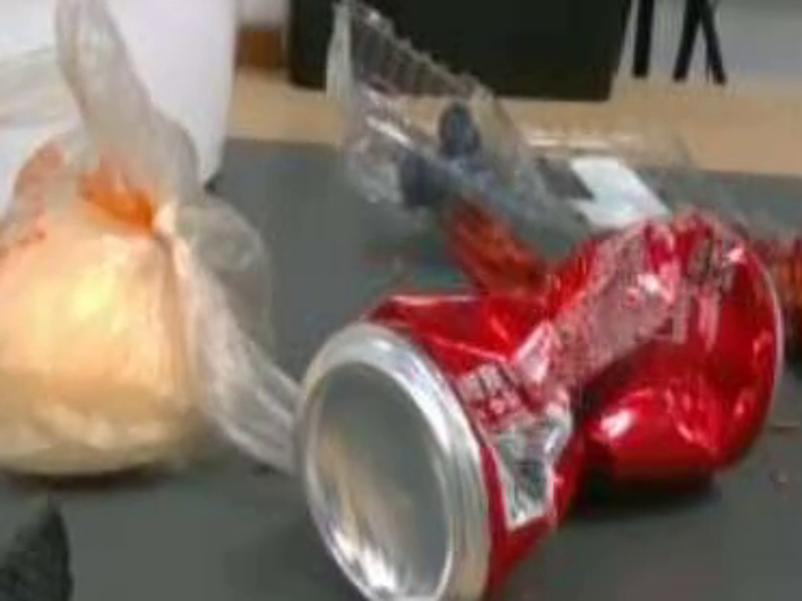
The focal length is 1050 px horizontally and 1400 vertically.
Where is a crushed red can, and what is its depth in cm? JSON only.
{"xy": [457, 420], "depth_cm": 21.9}
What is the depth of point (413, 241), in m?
0.457
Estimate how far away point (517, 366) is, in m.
0.236
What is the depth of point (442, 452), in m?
0.220
